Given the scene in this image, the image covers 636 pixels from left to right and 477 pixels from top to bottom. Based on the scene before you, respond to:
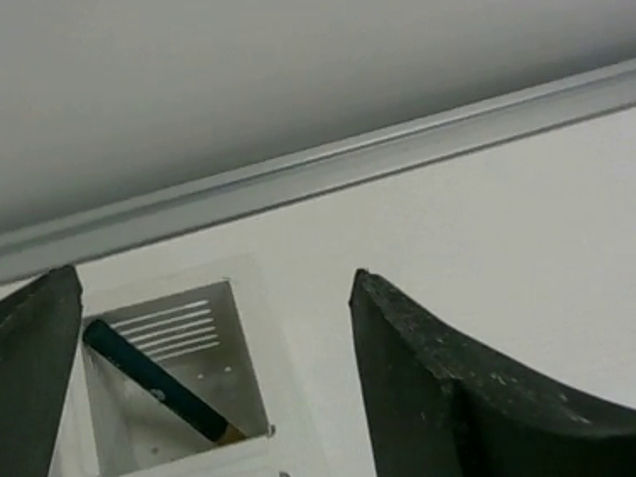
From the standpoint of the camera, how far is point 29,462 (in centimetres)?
11.4

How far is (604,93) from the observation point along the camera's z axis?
1.814 ft

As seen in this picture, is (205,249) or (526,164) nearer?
(205,249)

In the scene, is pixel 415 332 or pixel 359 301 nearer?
pixel 415 332

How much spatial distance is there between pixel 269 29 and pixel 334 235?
0.149 m

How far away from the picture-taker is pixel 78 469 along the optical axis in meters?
0.272

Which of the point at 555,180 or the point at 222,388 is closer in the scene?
the point at 222,388

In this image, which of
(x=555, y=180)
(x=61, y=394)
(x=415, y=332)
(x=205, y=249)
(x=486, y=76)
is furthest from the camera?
(x=486, y=76)

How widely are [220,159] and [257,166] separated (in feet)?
0.100

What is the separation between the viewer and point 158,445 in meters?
0.386

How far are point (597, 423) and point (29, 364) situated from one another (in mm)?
89

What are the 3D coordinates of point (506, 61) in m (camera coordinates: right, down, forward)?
(0.150, -0.142, 0.542)

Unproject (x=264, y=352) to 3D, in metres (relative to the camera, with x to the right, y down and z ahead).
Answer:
(-0.024, 0.051, 0.301)

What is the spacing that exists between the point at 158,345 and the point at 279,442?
0.100m

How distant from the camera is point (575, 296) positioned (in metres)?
0.457

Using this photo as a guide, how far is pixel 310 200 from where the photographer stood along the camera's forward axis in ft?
1.599

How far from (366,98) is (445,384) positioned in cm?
45.4

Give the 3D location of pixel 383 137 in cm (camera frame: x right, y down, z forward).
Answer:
(5.1, -8.0, 53.1)

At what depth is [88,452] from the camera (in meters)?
0.275

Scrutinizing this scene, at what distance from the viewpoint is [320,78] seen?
485 mm

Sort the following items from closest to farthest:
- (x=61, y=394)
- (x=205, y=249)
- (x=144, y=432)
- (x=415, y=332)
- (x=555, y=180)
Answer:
1. (x=415, y=332)
2. (x=61, y=394)
3. (x=144, y=432)
4. (x=205, y=249)
5. (x=555, y=180)

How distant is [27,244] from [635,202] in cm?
44.3

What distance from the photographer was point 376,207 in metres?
0.485
